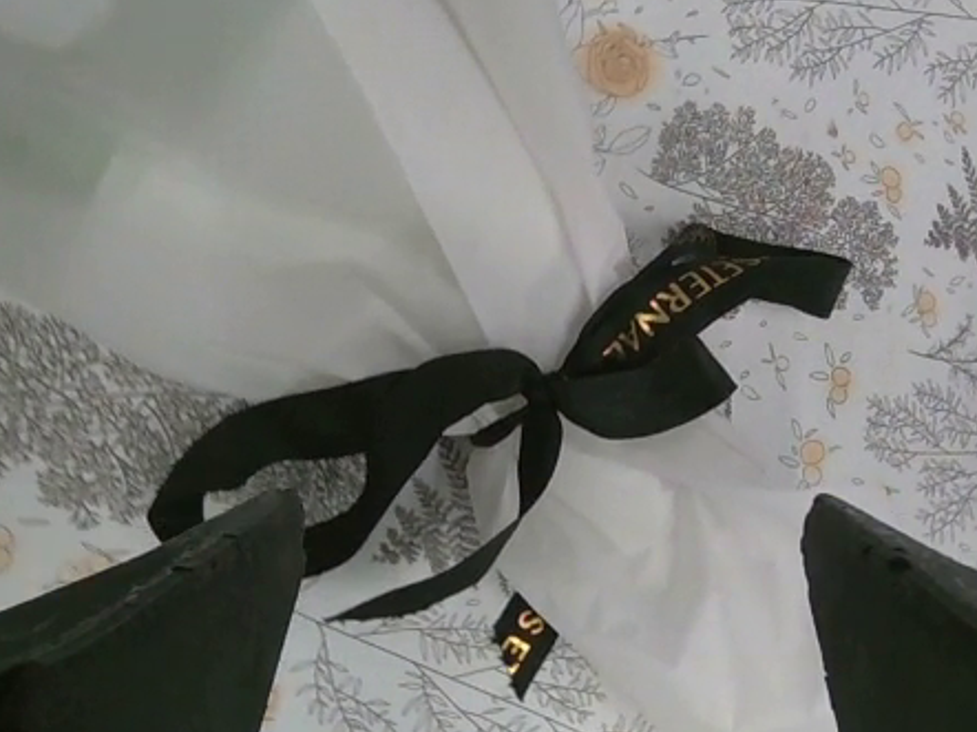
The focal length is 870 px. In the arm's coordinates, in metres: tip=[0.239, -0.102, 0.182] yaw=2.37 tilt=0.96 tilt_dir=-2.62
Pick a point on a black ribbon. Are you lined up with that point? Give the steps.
Black ribbon: pixel (635, 377)
Going straight down, the gripper lands at: (411, 474)
Error right in the image: about 0.070 m
Error up in the image: about 0.032 m
Image right, in the arm's axes = (cos(yaw), sin(yaw)) = (cos(2.37), sin(2.37)) = (-0.717, 0.697)
Image up, in the arm's axes = (-sin(yaw), cos(yaw)) = (-0.697, -0.717)
Move = error right * image right + error up * image up = 0.070 * (-0.717, 0.697) + 0.032 * (-0.697, -0.717) = (-0.072, 0.026) m
New position = tip + move = (0.239, -0.102) + (-0.072, 0.026) = (0.167, -0.076) m
Distance to move = sqrt((-0.072)^2 + 0.026^2) = 0.077 m
Lined up (within 0.02 m)? 0.077 >= 0.02, so no
